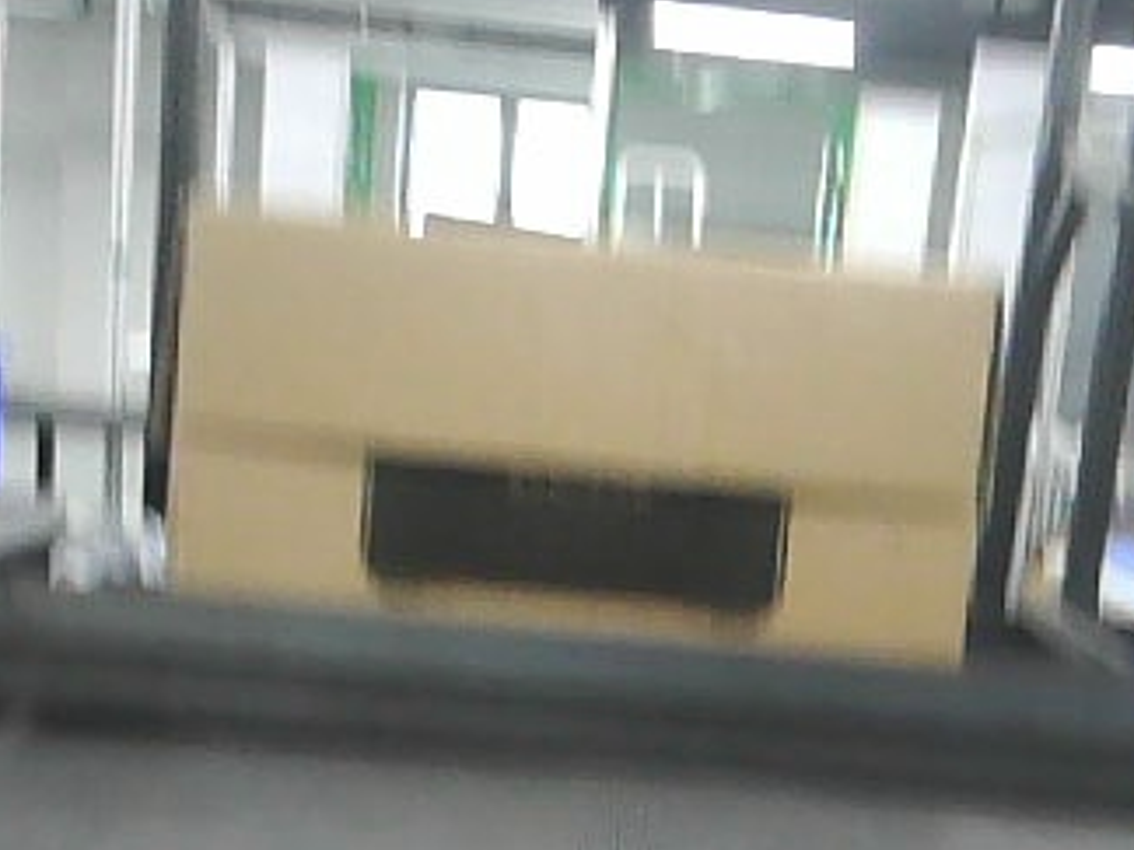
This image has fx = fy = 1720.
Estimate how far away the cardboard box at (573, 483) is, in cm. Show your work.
Actual size ≈ 21.0 cm
Edge pixels: (560, 628), (596, 252)
Apparent size = √((596 - 560)² + (628 - 252)²) = 378 px
Distance from the camera = focal length · actual size / apparent size = 1720 · 21.0 / 378 = 95.6 cm
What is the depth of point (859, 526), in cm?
96.9
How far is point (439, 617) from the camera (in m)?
0.947
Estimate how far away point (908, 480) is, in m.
0.964
